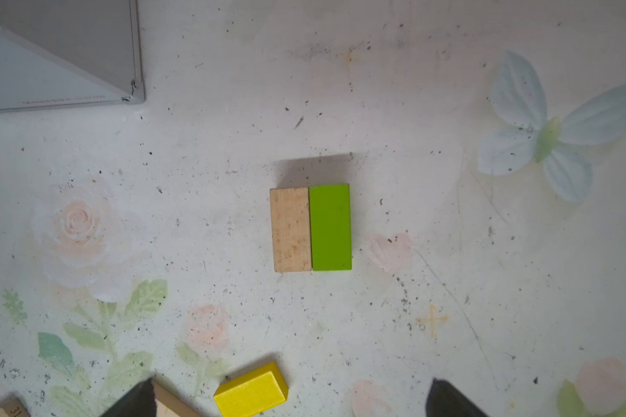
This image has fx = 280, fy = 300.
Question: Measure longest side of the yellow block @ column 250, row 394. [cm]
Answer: It comes to about 6.4 centimetres.

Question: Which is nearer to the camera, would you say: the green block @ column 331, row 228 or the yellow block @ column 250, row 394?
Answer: The green block is closer.

